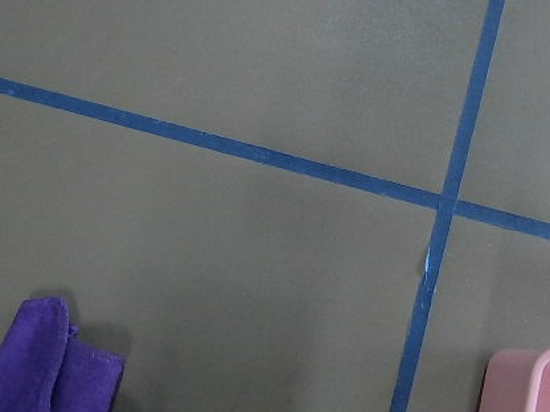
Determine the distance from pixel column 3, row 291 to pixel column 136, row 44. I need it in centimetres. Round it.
18 cm
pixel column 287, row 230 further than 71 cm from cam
no
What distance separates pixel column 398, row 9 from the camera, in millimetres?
396 mm
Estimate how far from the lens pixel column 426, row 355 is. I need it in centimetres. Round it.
36 cm
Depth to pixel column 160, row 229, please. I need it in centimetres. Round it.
39 cm
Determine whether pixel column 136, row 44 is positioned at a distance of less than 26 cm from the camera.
no
